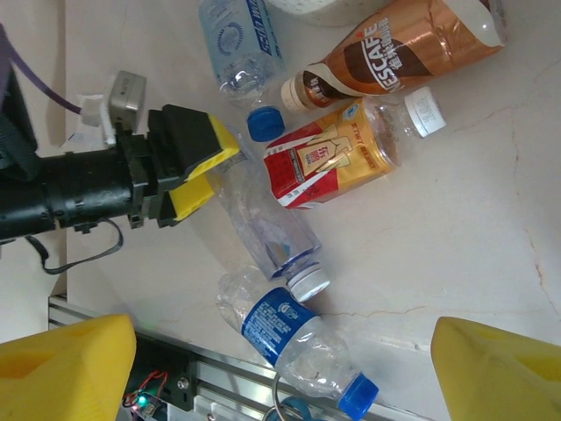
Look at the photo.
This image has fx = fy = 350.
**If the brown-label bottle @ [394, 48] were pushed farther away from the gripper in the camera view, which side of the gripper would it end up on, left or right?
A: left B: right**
B

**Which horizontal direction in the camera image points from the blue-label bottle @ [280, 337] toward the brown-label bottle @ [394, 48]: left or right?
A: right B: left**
A

